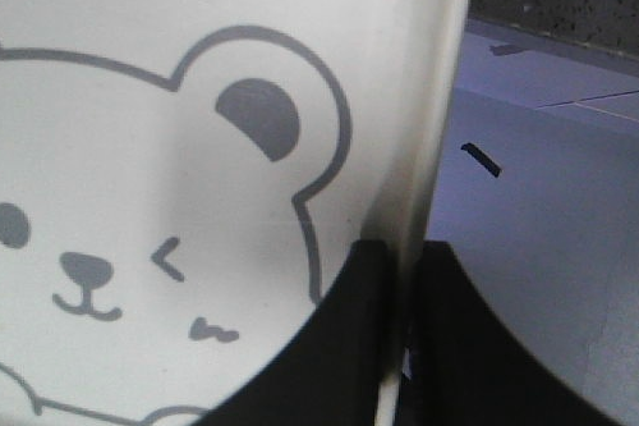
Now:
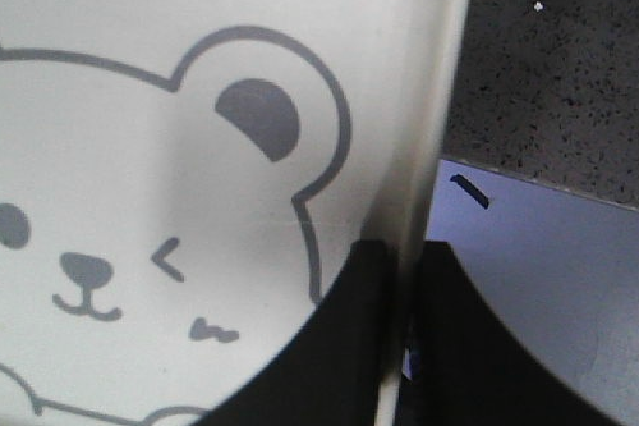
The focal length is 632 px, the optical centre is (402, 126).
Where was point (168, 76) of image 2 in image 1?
moved
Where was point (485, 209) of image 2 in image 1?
[495, 177]
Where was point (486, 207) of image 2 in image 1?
[496, 176]
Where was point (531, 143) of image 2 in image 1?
[585, 5]
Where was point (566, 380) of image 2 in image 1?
[574, 351]
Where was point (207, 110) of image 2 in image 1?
moved
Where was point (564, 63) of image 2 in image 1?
out of view
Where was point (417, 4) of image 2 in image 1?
moved
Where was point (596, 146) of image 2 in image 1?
out of view
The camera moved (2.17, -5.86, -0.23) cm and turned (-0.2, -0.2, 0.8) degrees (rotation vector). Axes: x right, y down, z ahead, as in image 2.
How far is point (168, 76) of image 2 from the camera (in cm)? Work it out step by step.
Match in image 1: it moved, so can't triangulate
Estimated depth: about 12.9 cm
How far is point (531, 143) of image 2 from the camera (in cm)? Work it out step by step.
Match in image 1: (585, 5)
Lens distortion: small
Corrected for the turn = (585, 5) rotated by (0.2, 0.2, -0.8) degrees = (586, 0)
Parallax in y = 0 - 143 = -143 px
Pixels from centre = 0 - 126 = -126 px
Depth = (focal length * move down - pixels from centre * move ahead) / parallax = (632 * (-5.86) - (-126) * (-0.23)) / (-143) = (-3703.52 - 28.98) / (-143) = -3732.5 / (-143) = 26.1 cm
